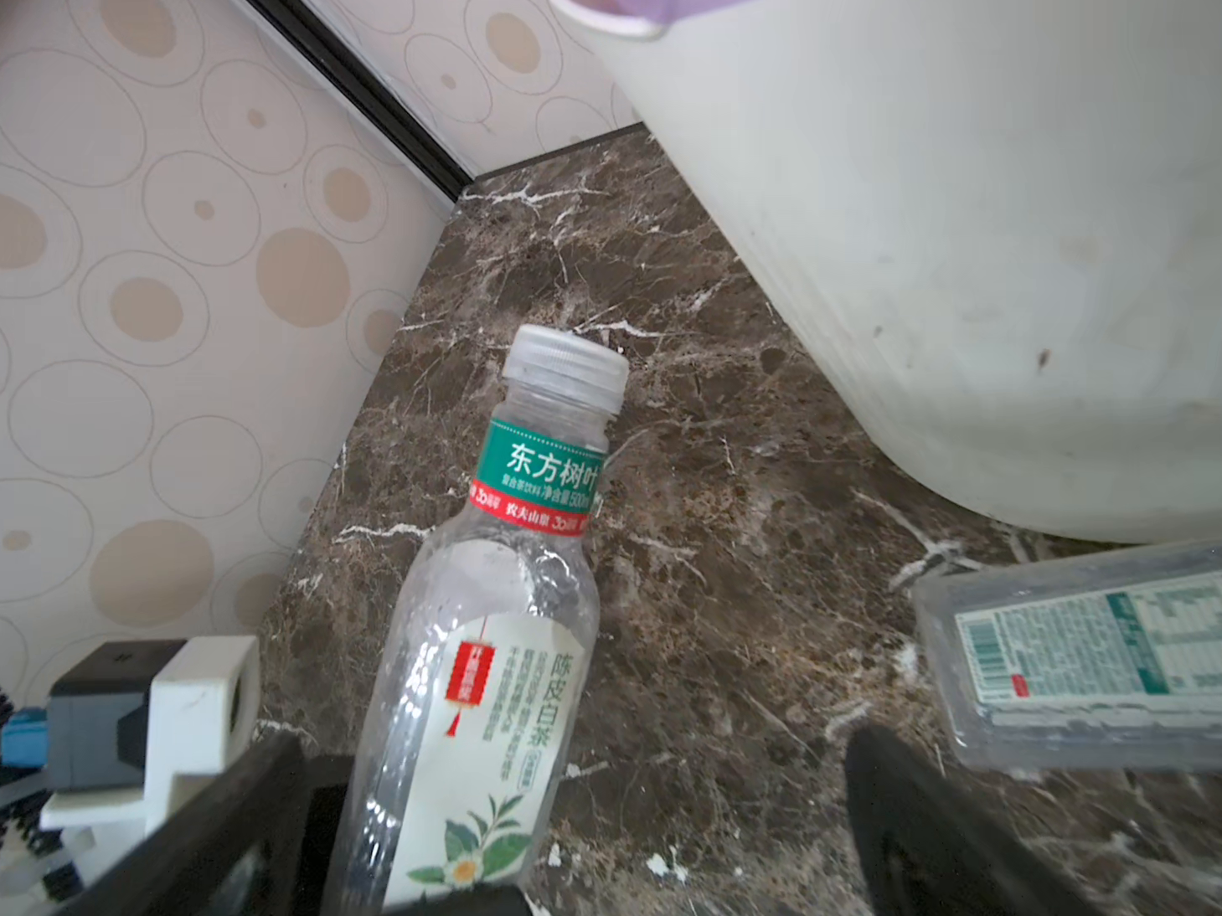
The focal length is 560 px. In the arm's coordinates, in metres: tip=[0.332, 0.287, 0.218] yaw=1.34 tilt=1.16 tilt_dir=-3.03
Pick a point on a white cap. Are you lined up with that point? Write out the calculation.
White cap: pixel (565, 362)
Going straight down, the gripper lands at: (870, 800)
Offset right in the image: about -0.017 m
Offset up in the image: about 0.104 m
Image right, in the arm's axes = (cos(yaw), sin(yaw)) = (cos(1.34), sin(1.34)) = (0.229, 0.973)
Image up, in the arm's axes = (-sin(yaw), cos(yaw)) = (-0.973, 0.229)
Move = offset right * image right + offset up * image up = -0.017 * (0.229, 0.973) + 0.104 * (-0.973, 0.229) = (-0.105, 0.007) m
Target = tip + move = (0.332, 0.287) + (-0.105, 0.007) = (0.227, 0.294) m
Length of the move = sqrt((-0.105)^2 + 0.007^2) = 0.105 m
Lined up (within 0.02 m)? 0.105 >= 0.02, so no
